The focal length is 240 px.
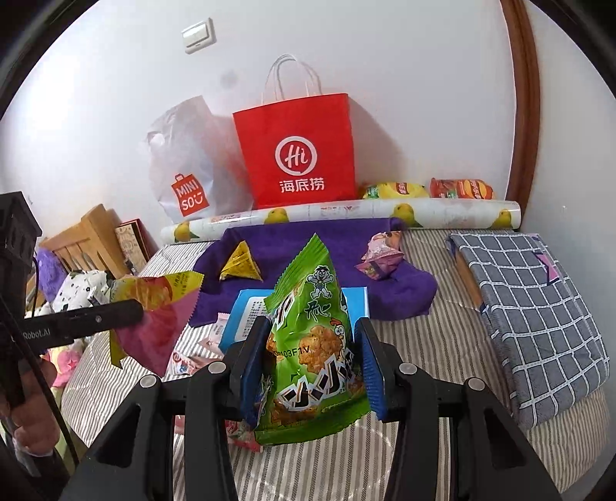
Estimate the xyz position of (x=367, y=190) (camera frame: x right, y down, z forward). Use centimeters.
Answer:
(12.1, -16.1, 50.5)

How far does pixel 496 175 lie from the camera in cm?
47.7

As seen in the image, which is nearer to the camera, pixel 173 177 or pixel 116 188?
pixel 173 177

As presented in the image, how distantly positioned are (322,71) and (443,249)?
45.4cm

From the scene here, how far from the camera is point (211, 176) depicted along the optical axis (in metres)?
0.456

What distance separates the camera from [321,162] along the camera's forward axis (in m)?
0.440

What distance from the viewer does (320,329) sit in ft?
0.286

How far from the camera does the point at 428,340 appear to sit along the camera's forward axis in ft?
0.845

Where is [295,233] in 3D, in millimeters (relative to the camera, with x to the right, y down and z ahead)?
(-34, -57, 464)

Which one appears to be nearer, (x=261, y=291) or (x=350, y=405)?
(x=350, y=405)

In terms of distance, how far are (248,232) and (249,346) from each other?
1.365 ft

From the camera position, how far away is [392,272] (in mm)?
328

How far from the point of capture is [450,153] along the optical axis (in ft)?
1.569

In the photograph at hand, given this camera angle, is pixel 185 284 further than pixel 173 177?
No

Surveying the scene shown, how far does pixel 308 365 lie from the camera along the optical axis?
82 millimetres

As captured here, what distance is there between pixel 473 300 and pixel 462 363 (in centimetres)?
11.0

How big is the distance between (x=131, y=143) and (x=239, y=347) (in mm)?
821

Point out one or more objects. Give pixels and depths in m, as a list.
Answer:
- green snack packet (312, 343): 0.085 m
